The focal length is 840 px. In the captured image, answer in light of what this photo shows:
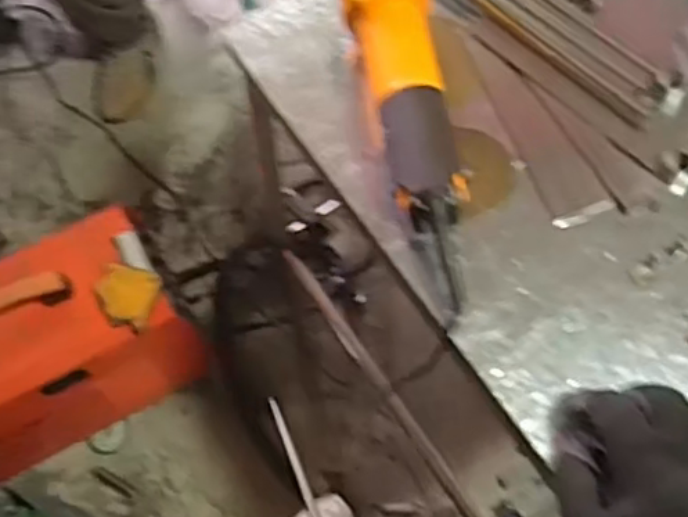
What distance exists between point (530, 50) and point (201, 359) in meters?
0.952

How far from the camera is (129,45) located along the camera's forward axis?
1.802 m

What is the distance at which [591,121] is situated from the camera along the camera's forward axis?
685 millimetres

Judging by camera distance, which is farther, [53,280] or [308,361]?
[308,361]

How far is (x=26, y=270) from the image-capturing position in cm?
121.1

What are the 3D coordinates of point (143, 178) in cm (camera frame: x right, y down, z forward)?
(-41.6, -16.8, 175.4)

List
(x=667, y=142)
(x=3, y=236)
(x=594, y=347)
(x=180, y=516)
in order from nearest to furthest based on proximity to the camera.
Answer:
(x=594, y=347) < (x=667, y=142) < (x=180, y=516) < (x=3, y=236)

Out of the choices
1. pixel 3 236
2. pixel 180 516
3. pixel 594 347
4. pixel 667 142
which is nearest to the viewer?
pixel 594 347

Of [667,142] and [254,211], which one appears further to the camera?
[254,211]

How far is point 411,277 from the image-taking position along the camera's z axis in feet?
2.107

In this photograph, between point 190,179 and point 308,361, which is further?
point 190,179

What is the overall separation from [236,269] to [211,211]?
0.440ft

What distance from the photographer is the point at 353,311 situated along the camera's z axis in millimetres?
1572

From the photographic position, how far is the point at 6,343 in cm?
119.9

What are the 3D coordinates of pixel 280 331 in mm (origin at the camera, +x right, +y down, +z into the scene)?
(-112, 129, 1506)

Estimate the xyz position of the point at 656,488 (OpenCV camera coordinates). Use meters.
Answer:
(0.180, 0.132, 0.488)

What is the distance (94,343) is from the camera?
48.28 inches

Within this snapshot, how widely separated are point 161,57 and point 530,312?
4.975ft

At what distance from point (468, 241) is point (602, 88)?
0.589ft

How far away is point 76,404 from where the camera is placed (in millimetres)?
1314

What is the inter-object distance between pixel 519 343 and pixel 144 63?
4.608ft

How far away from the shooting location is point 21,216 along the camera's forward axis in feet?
5.576

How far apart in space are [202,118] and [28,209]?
395 millimetres
